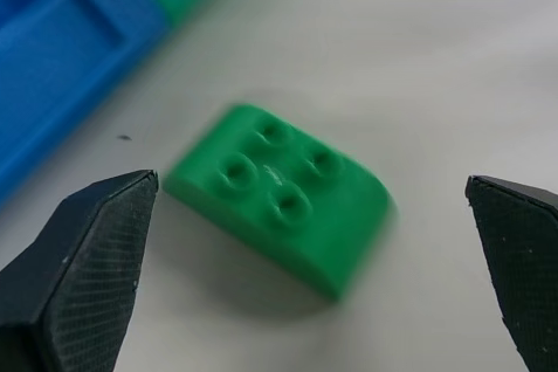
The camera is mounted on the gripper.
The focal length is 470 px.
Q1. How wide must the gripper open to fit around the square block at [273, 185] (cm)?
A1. 3.6 centimetres

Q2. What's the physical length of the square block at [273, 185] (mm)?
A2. 58 millimetres

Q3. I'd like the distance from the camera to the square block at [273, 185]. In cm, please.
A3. 12.8 centimetres

